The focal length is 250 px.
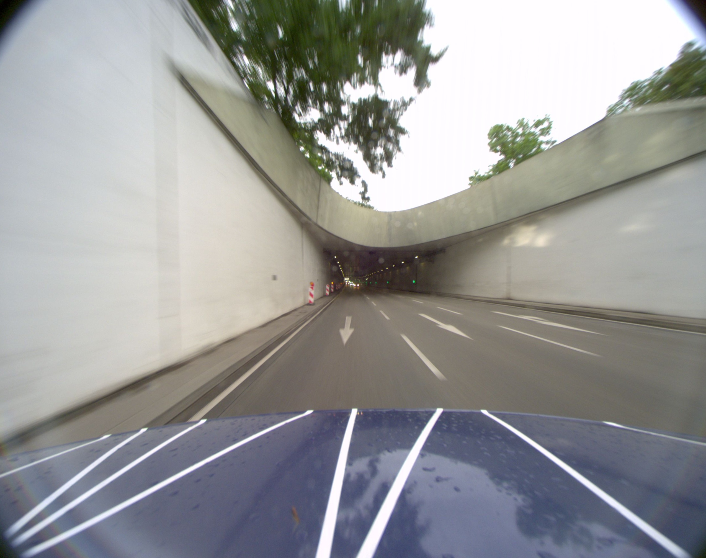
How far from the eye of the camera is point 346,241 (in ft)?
71.7

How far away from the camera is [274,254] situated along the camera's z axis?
1001cm

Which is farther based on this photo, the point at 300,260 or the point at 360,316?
the point at 300,260

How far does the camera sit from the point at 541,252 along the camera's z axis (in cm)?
1331

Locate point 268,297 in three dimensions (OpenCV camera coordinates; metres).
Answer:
(-3.07, 0.70, 9.23)

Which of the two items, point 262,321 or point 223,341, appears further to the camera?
point 262,321

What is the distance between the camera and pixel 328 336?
305 inches

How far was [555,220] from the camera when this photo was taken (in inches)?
489

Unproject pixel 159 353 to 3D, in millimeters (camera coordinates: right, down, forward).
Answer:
(-3076, 1176, 4005)

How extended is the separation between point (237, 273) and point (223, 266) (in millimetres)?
757

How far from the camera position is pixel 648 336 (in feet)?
21.9

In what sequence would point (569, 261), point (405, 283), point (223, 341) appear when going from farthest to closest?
point (405, 283) → point (569, 261) → point (223, 341)

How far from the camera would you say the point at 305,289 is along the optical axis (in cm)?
1617

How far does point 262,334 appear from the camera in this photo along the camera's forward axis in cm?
756

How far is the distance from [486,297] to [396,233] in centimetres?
1067

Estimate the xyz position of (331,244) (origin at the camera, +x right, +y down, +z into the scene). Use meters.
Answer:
(-1.96, -3.19, 23.25)

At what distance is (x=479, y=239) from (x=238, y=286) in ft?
60.8

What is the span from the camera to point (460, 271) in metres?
23.1

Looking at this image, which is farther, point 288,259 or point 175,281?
point 288,259

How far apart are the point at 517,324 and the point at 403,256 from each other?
26076 millimetres

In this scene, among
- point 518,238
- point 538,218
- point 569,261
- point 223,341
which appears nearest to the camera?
point 223,341

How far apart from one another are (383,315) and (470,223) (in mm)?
10865

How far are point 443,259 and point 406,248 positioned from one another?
4.47 meters
